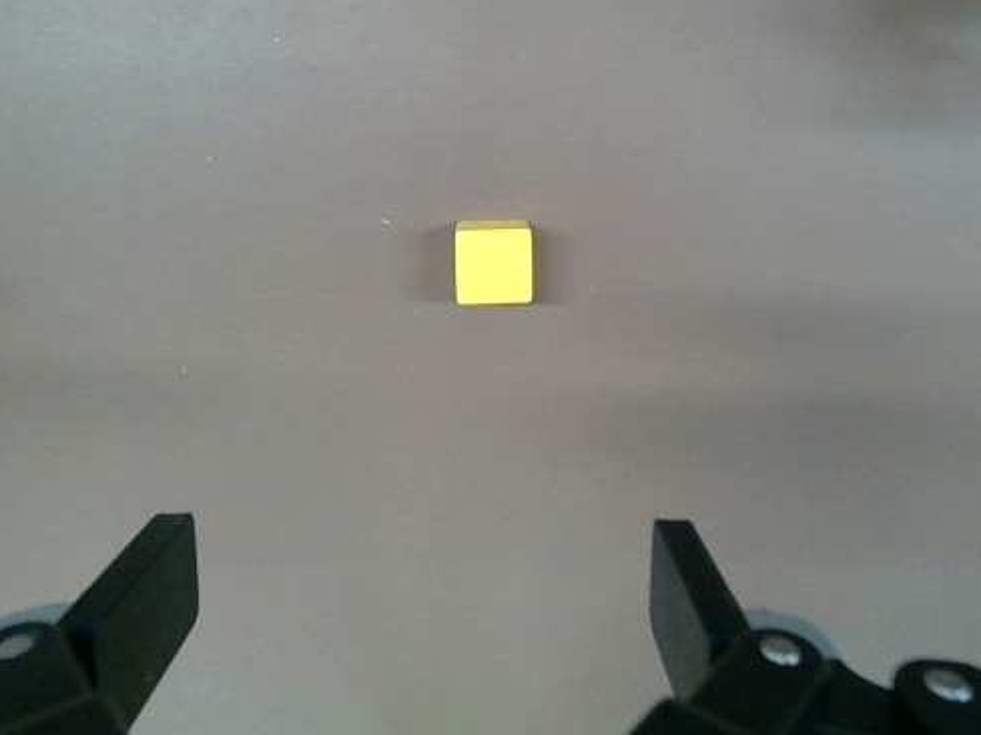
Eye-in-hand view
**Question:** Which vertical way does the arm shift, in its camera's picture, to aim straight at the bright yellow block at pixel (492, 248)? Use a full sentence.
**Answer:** Seen from the hand camera, aiming at the bright yellow block at pixel (492, 248) calls for a shift up.

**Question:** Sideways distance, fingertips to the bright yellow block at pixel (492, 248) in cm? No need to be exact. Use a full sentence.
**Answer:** To line the gripper up with the bright yellow block at pixel (492, 248), it needs to move 2 centimeters to the right.

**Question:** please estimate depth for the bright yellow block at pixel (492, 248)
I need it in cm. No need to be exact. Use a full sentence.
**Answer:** From the lens, the bright yellow block at pixel (492, 248) is about 51 centimeters away.

